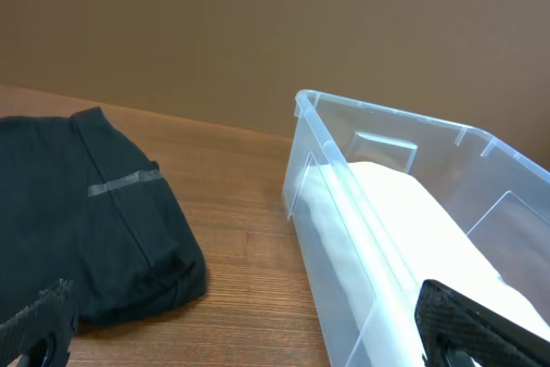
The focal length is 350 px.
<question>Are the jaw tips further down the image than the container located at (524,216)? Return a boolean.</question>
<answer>True.</answer>
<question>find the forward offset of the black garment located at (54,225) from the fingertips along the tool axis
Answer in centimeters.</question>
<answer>Approximately 16.0cm.</answer>
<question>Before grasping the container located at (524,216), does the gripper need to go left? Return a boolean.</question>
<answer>False</answer>
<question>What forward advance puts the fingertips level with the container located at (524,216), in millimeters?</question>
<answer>Approximately 256mm.</answer>
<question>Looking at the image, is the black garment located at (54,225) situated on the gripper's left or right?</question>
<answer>Left.</answer>
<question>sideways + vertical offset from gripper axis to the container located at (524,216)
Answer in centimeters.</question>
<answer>30.6cm to the right, 14.2cm down.</answer>
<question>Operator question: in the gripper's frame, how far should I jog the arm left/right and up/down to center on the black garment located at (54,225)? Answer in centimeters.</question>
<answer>15.4cm to the left, 8.8cm down.</answer>
